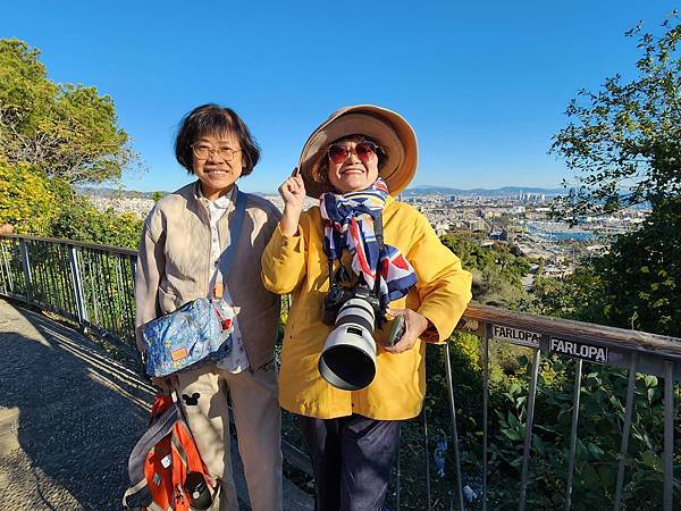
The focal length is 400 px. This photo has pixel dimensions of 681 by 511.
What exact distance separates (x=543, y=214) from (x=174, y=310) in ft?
36.1

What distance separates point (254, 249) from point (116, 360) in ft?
10.4

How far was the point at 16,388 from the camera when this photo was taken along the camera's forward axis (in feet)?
11.1

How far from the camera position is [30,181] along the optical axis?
28.1 feet

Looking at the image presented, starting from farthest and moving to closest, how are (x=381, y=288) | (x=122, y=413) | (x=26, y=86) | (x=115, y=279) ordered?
1. (x=26, y=86)
2. (x=115, y=279)
3. (x=122, y=413)
4. (x=381, y=288)

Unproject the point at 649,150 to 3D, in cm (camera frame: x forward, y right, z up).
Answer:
(789, 607, 206)

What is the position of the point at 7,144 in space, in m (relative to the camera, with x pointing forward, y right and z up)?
(13.29, -11.01, 3.66)

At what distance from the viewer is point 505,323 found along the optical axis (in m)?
1.38

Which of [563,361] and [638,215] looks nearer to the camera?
[563,361]

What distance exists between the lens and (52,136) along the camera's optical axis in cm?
1443

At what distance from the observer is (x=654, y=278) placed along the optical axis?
7082 millimetres

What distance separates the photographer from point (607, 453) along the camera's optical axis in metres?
1.48

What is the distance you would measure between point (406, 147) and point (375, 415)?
1007 millimetres

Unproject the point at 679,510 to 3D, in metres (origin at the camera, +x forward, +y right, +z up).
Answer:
(1.41, 1.19, -0.89)

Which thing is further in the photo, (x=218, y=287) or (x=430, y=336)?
(x=218, y=287)

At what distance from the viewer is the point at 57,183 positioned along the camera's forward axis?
1247 centimetres

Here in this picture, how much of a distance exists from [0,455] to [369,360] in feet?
9.33

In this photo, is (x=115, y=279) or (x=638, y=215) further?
(x=638, y=215)

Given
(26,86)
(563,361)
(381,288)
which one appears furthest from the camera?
(26,86)

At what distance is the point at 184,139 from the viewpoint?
1.66 metres

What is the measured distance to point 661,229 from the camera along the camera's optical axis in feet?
22.8

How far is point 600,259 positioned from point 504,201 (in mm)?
43490

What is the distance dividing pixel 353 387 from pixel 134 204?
15.6m
